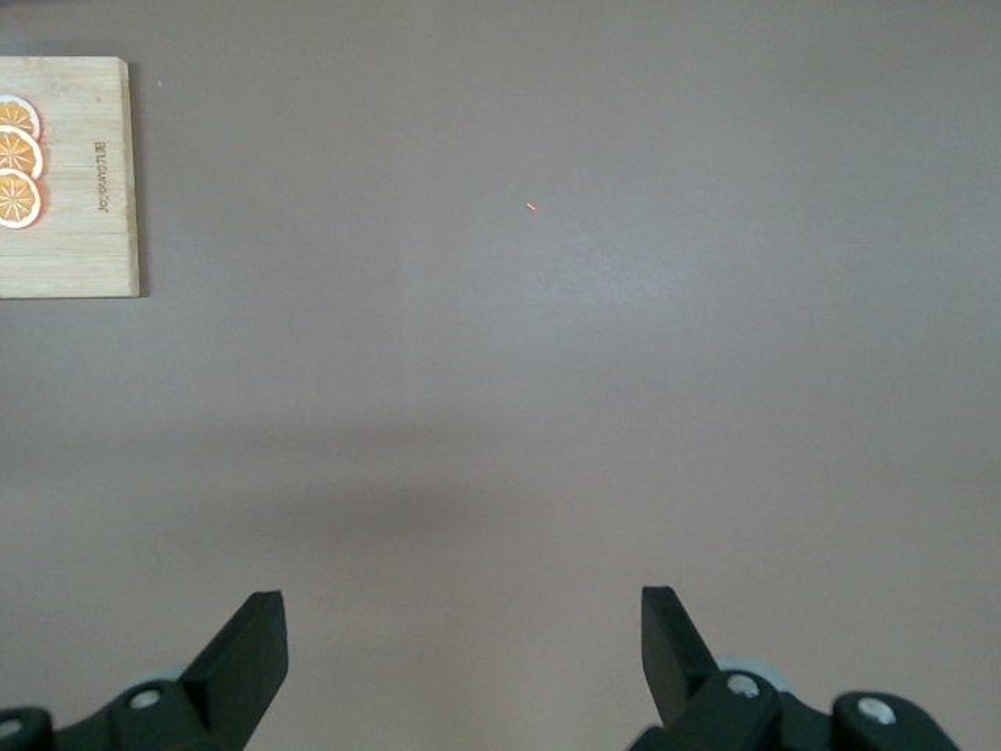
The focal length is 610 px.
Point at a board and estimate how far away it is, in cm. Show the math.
Position in the image: (78, 251)
Edges: (70, 58), (70, 296)
Span in pixels = 296 - 58 = 238 px
True span ≈ 23.5 cm
Distance from the camera = focal length * true span / span in pixels = 610 * 23.5 / 238 = 60.2 cm
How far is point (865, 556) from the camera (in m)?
0.658
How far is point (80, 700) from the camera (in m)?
0.662
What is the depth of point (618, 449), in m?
0.647
